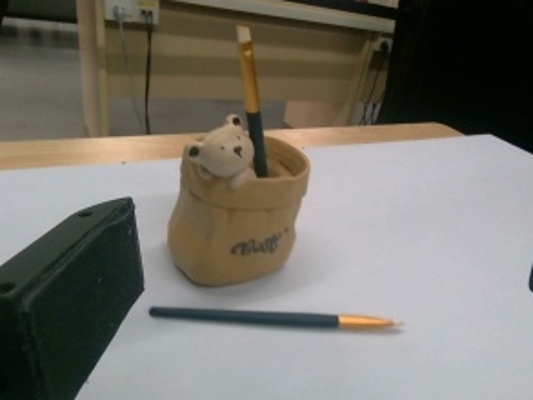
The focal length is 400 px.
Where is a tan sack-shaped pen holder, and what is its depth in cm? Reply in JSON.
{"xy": [237, 217], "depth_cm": 22.3}
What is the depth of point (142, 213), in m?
0.30
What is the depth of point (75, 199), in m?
0.30
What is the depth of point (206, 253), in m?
0.23
